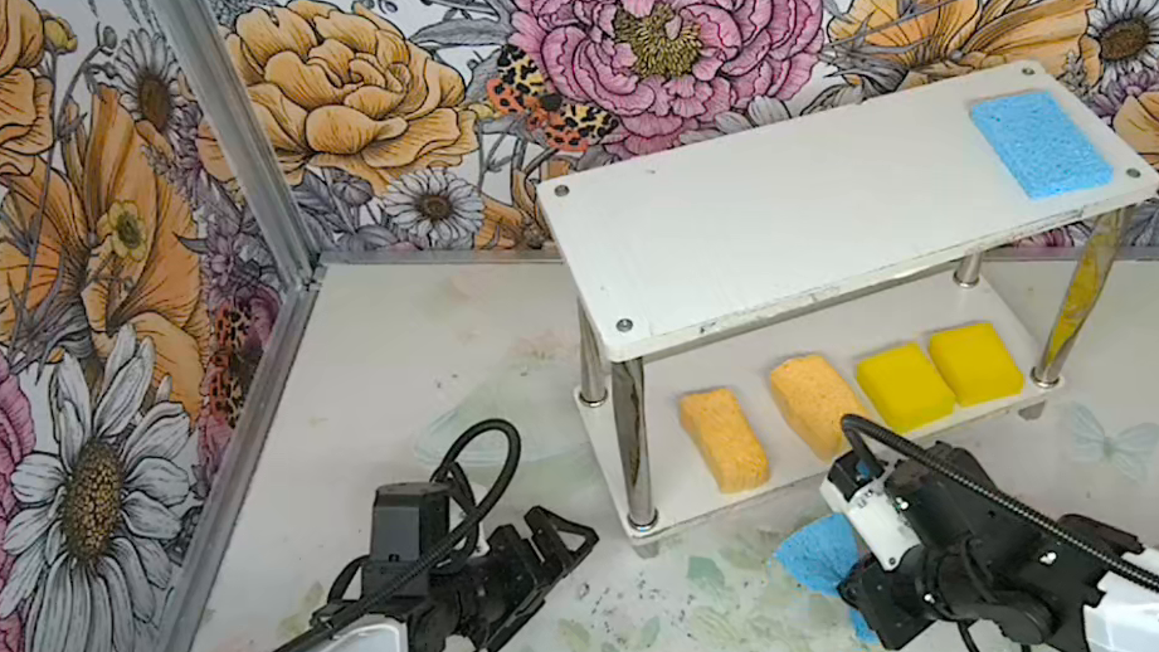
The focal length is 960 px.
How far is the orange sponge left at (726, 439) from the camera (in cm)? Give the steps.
Actual span ≈ 12.3 cm
Opposite edges: (697, 387), (754, 491)
Span in the image = √((754 - 697)² + (491 - 387)²) = 119 px
Distance = focal length × actual span / span in the image = 960 × 12.3 / 119 = 99.2 cm
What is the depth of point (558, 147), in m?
1.162
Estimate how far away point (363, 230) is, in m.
1.263
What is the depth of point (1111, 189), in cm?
81.8
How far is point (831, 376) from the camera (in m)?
1.010
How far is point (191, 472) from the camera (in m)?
1.031
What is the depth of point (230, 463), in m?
1.103
